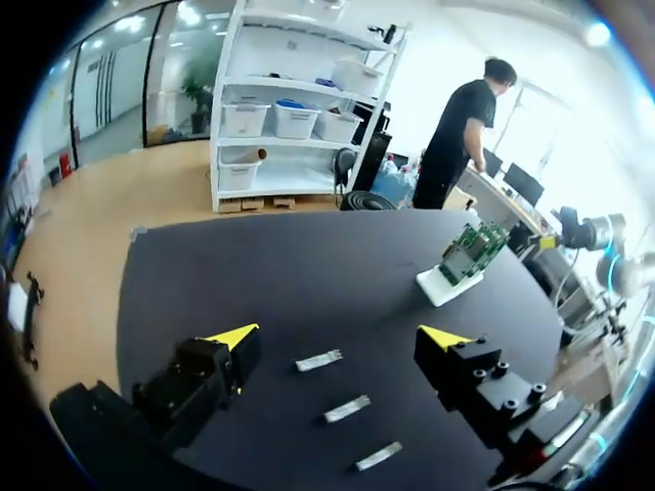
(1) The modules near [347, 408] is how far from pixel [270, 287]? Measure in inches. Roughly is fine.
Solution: approximately 8 in
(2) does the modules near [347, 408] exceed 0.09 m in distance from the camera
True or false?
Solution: true
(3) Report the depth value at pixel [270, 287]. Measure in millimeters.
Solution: approximately 307 mm
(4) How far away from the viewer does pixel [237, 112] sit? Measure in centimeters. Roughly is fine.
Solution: approximately 98 cm
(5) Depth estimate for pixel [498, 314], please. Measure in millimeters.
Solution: approximately 404 mm
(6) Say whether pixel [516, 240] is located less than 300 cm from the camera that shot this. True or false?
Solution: true
